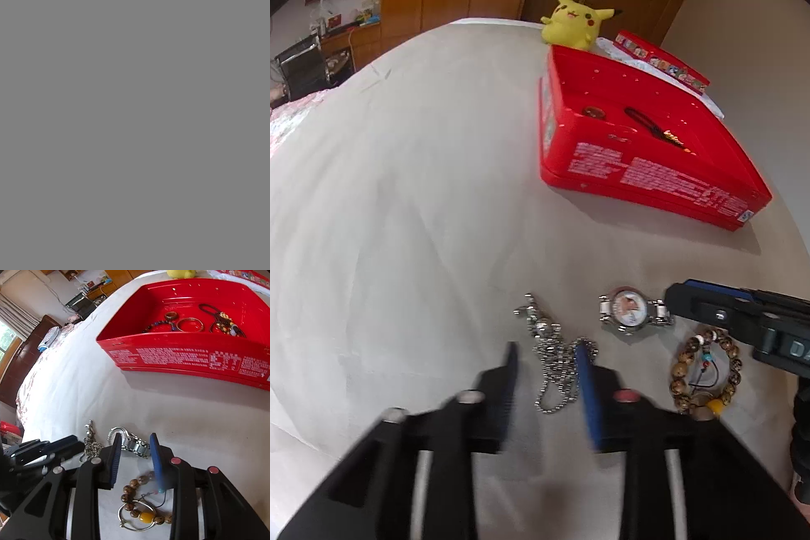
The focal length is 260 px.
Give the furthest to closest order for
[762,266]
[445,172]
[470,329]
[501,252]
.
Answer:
[762,266] > [445,172] > [501,252] > [470,329]

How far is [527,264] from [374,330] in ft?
0.338

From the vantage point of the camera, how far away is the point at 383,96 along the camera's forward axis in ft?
0.741

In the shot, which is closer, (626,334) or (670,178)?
(626,334)

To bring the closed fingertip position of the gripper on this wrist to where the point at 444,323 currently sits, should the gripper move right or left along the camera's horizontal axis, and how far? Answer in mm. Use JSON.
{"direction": "left", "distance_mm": 57}

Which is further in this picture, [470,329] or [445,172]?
[445,172]

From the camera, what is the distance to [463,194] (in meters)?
0.175

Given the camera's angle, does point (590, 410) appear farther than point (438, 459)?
Yes

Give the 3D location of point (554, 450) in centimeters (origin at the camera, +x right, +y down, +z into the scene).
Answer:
(0.7, 9.7, 11.3)

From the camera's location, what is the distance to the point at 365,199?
6.18 inches

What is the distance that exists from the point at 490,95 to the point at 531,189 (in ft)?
0.559

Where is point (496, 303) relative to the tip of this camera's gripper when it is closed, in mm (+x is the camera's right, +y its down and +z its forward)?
(-28, -21, 16)

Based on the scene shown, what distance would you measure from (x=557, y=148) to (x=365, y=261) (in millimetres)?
151

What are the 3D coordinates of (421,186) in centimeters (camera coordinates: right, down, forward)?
(-9.1, -6.4, 17.1)

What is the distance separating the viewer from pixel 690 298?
0.124m

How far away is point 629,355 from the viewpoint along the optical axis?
0.147 m

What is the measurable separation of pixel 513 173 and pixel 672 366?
0.187 m

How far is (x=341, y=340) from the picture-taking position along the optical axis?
11.3cm

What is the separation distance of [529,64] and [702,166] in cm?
34.6

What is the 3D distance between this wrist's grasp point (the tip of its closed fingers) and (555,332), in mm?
16

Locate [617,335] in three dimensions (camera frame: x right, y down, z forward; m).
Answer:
(0.049, 0.041, 0.151)

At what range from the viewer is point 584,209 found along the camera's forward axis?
192mm

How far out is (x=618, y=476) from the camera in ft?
0.358

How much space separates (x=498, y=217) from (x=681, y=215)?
0.177 m

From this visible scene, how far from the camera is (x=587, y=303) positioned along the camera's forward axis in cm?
15.7

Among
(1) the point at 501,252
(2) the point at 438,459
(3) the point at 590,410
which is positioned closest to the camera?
(2) the point at 438,459

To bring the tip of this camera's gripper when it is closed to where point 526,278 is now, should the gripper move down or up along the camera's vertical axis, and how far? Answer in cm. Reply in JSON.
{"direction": "up", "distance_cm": 3.6}
